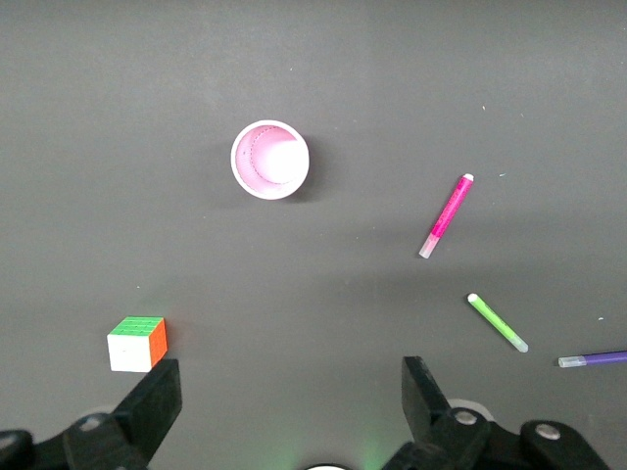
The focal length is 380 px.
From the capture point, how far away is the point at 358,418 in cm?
64.3

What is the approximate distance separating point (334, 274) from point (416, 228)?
13.9 centimetres

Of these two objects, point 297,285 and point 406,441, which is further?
point 406,441

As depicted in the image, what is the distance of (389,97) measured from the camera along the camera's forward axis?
1.663ft

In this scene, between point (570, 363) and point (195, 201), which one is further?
point (570, 363)

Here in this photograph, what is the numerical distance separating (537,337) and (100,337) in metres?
0.700

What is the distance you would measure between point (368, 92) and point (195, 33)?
23.9cm

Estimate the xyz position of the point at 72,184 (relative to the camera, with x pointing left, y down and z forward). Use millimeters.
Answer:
(354, -80, 548)

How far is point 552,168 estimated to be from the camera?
527 millimetres

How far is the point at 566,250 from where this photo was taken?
55.7 cm

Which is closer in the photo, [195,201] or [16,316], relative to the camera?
[195,201]

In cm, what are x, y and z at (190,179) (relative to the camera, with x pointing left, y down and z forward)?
(18.0, -8.5, 54.2)

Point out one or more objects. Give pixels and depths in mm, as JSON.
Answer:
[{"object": "colourful puzzle cube", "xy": [138, 343], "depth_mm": 548}]

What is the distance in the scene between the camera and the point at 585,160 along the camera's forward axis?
1.716 ft

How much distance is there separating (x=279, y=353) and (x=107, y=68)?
19.02 inches

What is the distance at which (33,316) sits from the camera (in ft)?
1.986

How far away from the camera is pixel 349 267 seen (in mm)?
572

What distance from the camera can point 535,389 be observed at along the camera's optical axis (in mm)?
619
